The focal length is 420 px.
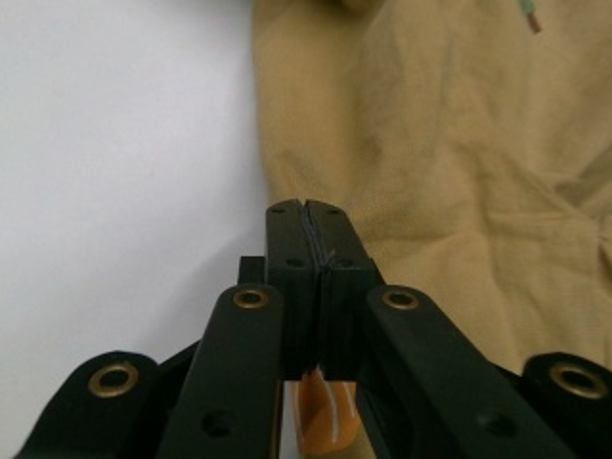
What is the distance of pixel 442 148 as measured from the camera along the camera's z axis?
6.15 inches

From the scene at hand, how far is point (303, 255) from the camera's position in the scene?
0.281 ft

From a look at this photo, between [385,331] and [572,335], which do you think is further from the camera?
[572,335]

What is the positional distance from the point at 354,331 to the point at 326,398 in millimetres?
18

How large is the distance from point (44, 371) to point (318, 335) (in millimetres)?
78

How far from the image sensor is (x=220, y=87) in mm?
159

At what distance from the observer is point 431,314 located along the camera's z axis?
0.072 m

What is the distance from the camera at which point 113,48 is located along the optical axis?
163 millimetres

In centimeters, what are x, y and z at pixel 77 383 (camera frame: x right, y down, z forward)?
(-3.3, 2.2, 5.7)

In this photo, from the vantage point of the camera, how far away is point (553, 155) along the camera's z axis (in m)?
0.165

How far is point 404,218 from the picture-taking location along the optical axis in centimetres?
13.4

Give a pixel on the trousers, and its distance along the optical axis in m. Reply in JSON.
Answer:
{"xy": [461, 144], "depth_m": 0.160}

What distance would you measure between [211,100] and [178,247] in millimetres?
62

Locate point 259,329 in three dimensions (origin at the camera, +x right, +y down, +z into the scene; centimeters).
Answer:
(-0.8, 1.6, 6.6)

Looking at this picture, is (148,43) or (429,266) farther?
(148,43)

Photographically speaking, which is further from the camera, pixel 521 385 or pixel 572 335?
pixel 572 335

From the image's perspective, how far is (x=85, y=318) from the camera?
114mm

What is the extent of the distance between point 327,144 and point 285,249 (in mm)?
73
